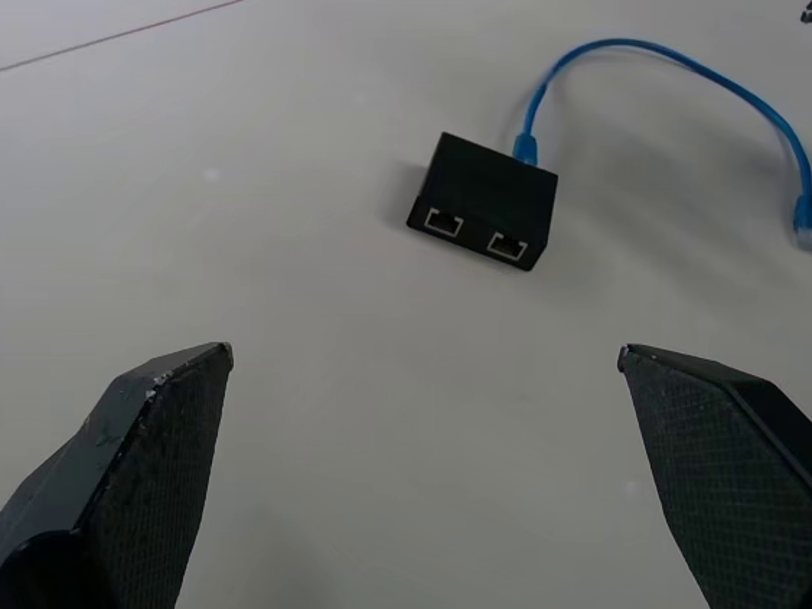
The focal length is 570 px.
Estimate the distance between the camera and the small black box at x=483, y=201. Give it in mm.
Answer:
It's about 230mm away.
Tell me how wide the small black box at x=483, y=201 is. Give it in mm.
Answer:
About 54mm.
